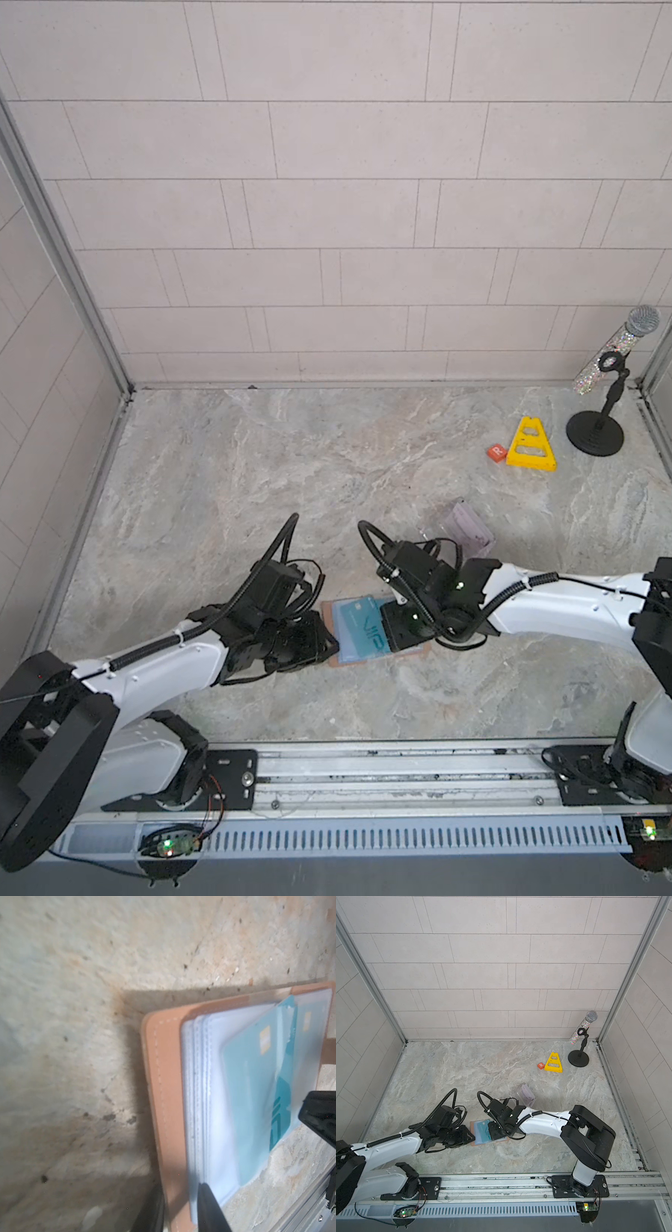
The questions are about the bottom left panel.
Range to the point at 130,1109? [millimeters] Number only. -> 76
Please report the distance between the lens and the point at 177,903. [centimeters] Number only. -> 7.2
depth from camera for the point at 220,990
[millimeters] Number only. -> 90
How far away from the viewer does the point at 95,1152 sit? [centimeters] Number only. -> 7.2
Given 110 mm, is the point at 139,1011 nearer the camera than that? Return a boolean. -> True
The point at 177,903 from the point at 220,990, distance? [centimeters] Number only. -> 3.3
